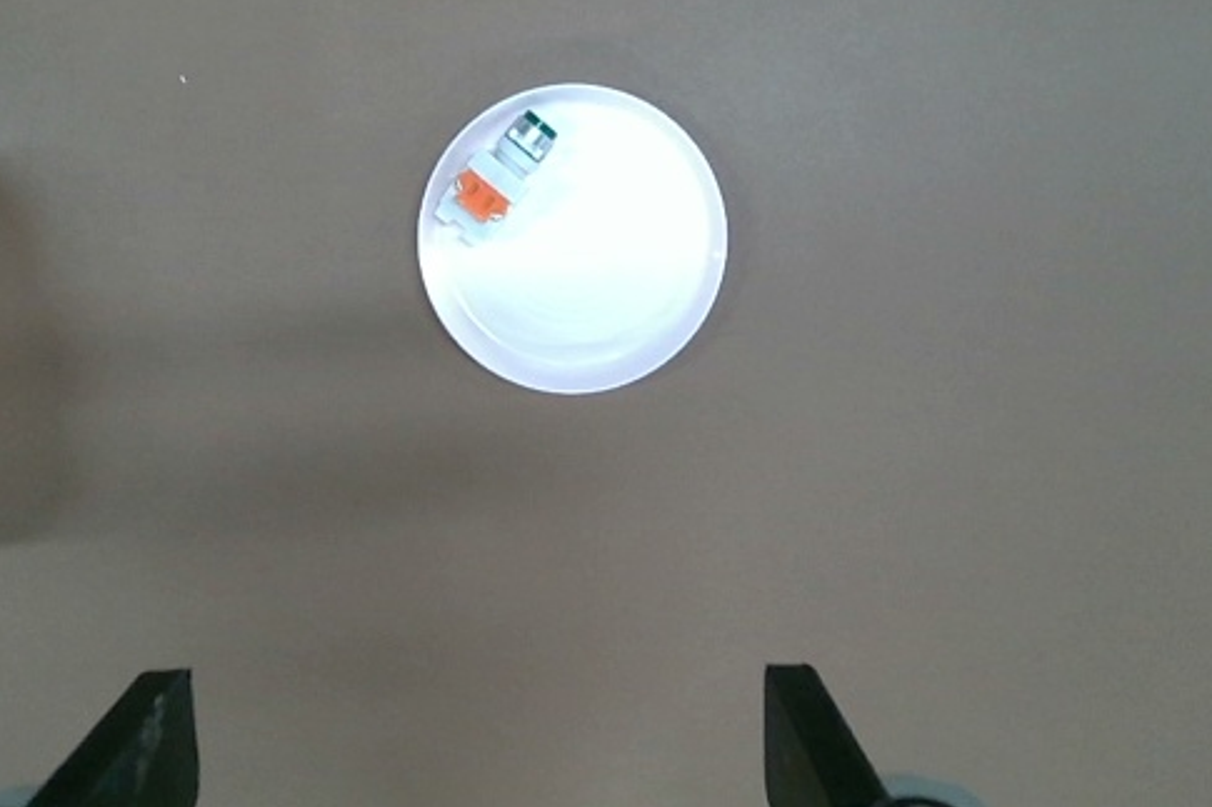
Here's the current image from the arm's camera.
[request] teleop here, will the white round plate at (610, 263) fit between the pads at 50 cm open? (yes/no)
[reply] yes
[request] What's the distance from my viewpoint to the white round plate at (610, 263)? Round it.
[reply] 59 cm
